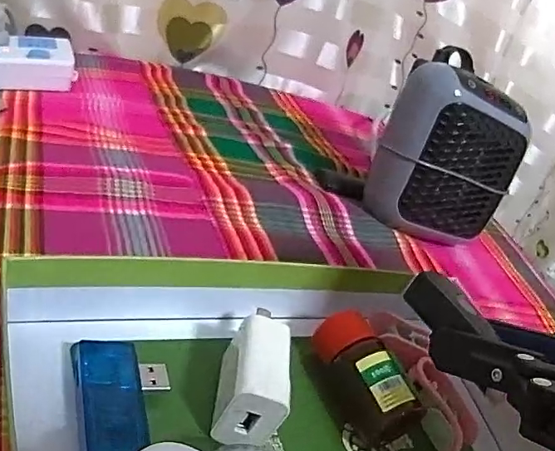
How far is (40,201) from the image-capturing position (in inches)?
9.85

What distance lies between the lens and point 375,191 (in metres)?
0.368

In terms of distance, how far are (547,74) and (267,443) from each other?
2.285 feet

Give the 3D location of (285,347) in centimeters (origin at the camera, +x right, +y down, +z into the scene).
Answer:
(0.3, 4.4, 18.4)

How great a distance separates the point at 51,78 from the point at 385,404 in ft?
1.102

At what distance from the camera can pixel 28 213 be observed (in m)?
0.239

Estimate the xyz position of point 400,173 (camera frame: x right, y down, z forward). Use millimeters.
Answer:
(86, -39, 352)

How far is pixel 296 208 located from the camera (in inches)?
13.39

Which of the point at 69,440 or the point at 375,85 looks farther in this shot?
the point at 375,85

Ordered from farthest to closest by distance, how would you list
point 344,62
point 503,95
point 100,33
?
point 344,62 → point 100,33 → point 503,95

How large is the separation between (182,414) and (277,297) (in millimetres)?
76

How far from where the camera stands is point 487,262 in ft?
1.415

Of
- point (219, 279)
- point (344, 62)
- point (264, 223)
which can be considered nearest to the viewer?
point (219, 279)

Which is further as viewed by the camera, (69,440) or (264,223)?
(264,223)

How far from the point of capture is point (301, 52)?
1.827ft

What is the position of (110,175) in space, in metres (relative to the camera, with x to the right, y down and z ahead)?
(-0.096, -0.032, 0.292)

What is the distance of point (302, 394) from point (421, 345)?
80 mm

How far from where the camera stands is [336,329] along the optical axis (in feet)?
0.715

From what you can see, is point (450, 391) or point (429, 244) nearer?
point (450, 391)

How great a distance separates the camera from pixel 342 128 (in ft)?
1.798

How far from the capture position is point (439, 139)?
340 millimetres

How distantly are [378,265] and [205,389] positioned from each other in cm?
17.5

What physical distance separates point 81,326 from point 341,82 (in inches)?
19.11
